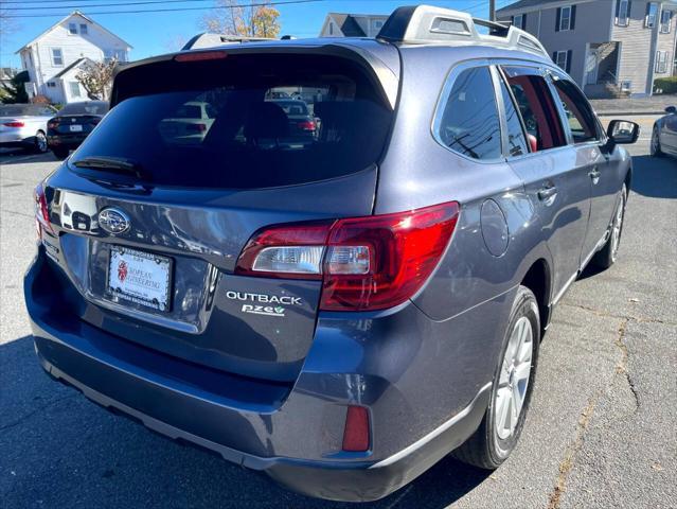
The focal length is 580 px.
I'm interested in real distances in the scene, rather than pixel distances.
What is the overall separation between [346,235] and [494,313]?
2.70 ft

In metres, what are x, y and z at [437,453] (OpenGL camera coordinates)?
(0.35, -0.71, -2.10)

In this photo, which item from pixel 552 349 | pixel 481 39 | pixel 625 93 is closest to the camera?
pixel 481 39

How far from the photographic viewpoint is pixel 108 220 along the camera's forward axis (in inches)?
86.7

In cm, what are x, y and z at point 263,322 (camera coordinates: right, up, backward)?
(-24, -22, -189)

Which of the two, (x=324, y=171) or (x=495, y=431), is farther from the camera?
(x=495, y=431)

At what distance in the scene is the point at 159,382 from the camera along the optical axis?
6.81ft

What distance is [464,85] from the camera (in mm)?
2457

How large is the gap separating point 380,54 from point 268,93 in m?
0.48

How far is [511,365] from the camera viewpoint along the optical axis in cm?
267

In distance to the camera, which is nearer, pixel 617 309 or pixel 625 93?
pixel 617 309

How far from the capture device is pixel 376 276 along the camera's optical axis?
1818 millimetres

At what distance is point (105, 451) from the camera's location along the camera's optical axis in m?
2.90

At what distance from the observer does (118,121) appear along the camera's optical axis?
2.61 metres

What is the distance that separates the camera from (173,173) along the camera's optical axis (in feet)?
7.04

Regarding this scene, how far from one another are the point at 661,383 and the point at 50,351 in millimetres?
3281

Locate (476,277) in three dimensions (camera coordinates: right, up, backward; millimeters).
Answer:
(505, -84, -2141)

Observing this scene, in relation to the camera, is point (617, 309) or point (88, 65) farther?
point (88, 65)

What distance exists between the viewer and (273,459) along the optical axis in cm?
189

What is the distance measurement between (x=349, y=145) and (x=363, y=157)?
3.2 inches

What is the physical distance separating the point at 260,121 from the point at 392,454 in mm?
1303

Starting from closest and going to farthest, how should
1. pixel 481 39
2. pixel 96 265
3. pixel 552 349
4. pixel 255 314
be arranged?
pixel 255 314 < pixel 96 265 < pixel 481 39 < pixel 552 349

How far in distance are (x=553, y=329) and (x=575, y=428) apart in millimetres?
1287
